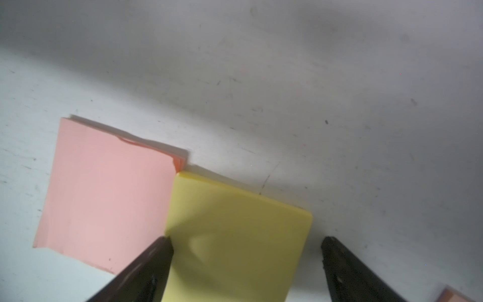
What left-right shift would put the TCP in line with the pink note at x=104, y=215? left by 73 mm
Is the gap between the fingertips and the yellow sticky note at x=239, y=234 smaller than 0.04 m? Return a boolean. true
